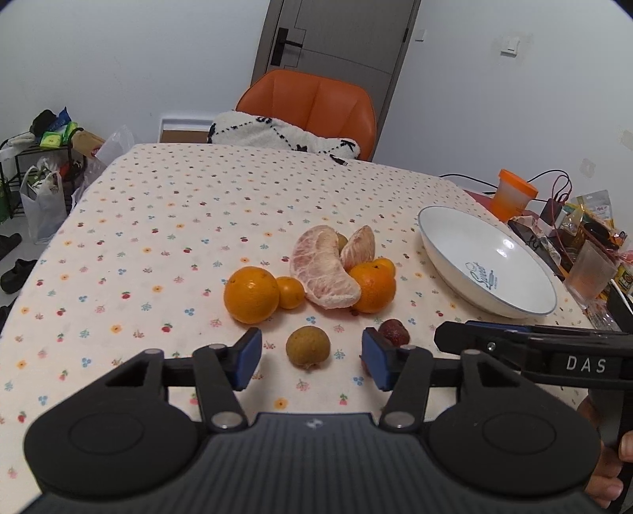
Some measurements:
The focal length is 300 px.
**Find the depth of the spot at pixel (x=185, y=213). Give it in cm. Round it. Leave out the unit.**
28

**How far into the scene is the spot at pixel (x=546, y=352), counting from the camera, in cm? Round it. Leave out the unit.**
9

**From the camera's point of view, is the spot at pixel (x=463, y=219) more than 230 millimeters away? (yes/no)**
Yes.

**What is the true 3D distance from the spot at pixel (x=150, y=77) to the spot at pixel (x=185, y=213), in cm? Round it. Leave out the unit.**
151

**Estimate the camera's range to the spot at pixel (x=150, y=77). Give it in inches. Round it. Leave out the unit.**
46

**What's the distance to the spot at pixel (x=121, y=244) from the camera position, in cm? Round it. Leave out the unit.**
22

